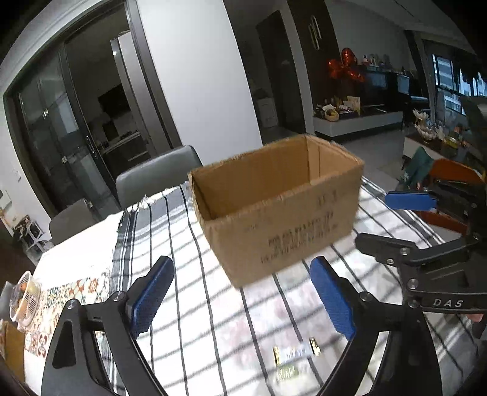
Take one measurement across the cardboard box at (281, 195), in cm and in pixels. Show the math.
Real size ≈ 20.5 cm
Edges: (263, 146), (305, 258)
Apparent size = √((305 - 263)² + (258 - 146)²) = 120 px
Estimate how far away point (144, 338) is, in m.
0.234
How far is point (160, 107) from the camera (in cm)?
109.3
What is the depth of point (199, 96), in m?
1.125
